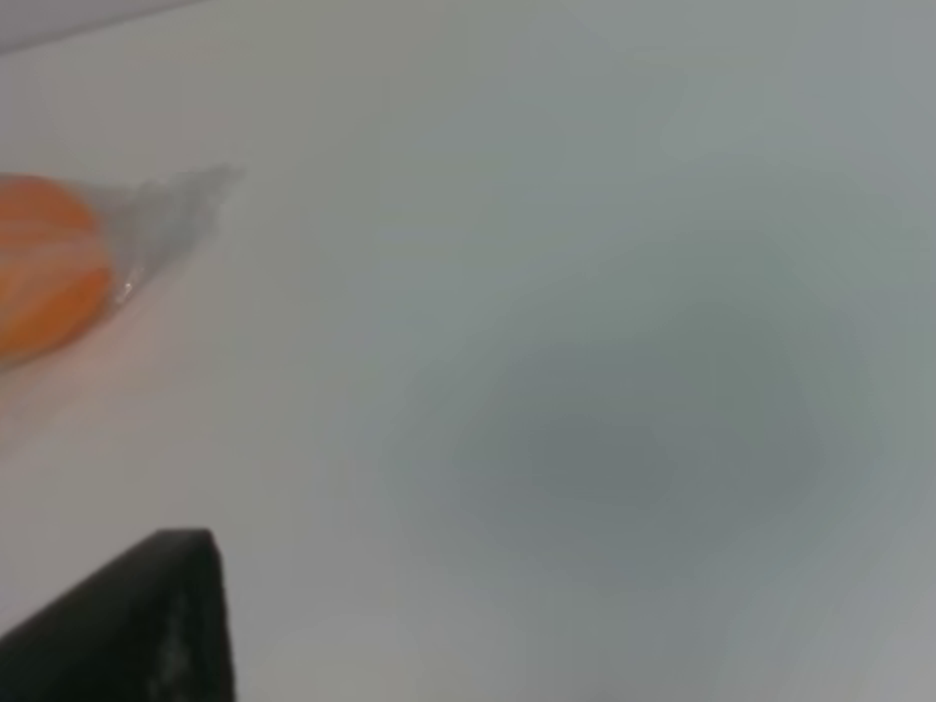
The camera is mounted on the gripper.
Does the orange fruit @ (51, 249) lie left or right of the jaws?
Left

Tell me the distance from the viewpoint to the orange fruit @ (51, 249). In inches, please.
19.1 inches

